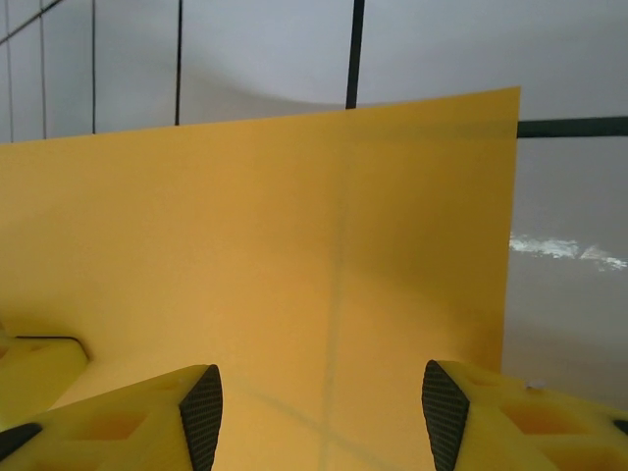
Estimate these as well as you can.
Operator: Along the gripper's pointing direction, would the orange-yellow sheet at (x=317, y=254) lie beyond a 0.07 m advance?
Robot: Nope
